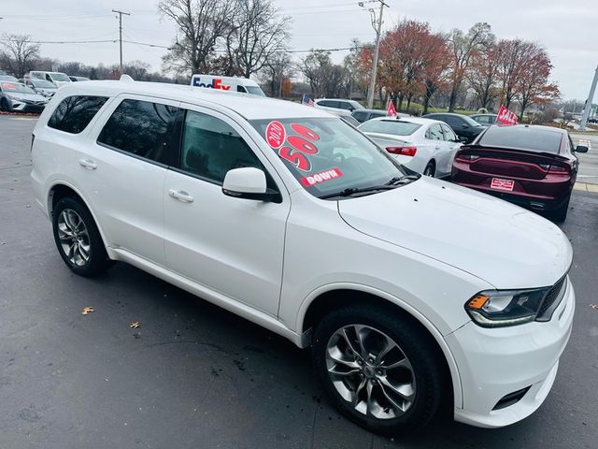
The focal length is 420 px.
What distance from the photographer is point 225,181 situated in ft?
7.96

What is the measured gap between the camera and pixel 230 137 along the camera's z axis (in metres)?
2.83

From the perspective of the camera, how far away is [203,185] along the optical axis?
285 cm

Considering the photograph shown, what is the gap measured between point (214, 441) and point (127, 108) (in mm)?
2644

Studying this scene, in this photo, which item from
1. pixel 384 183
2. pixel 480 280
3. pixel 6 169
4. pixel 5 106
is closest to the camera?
pixel 480 280

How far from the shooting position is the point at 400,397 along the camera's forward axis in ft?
7.49

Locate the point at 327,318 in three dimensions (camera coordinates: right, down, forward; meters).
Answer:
(0.17, 0.54, 2.42)

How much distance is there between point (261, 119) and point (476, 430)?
237 cm

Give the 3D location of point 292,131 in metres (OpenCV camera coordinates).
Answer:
(-0.04, -0.65, 2.93)

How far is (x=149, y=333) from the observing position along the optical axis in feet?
10.6

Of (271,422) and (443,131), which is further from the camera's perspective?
(443,131)

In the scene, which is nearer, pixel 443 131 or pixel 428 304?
pixel 428 304

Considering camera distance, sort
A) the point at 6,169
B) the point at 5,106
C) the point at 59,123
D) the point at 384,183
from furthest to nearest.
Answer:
the point at 5,106, the point at 6,169, the point at 59,123, the point at 384,183

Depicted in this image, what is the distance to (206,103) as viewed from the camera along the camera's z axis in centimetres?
299

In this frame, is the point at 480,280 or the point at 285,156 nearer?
the point at 480,280

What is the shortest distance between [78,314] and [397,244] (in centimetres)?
272

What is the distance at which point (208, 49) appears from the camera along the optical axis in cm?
4894

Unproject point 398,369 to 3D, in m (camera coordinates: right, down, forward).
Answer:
(0.54, 0.78, 2.26)

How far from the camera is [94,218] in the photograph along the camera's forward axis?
143 inches

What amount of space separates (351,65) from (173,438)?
63081mm

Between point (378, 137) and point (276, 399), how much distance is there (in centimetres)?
629

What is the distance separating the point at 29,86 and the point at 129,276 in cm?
2573

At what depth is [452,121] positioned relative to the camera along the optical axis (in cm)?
2027
